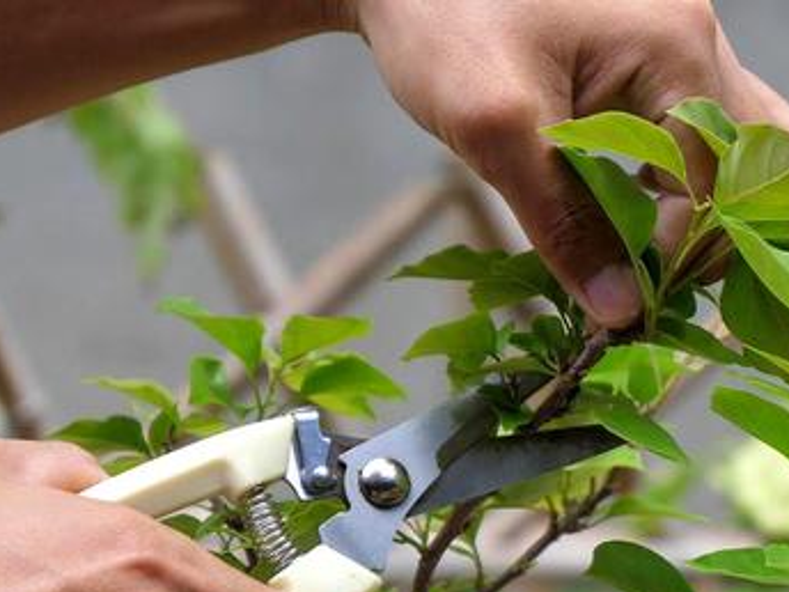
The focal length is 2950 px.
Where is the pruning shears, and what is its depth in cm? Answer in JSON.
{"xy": [354, 478], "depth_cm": 76.5}
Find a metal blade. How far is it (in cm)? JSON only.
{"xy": [512, 462], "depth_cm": 76.3}
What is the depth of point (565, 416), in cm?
76.8
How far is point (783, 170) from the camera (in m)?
0.69
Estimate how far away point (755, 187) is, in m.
0.69
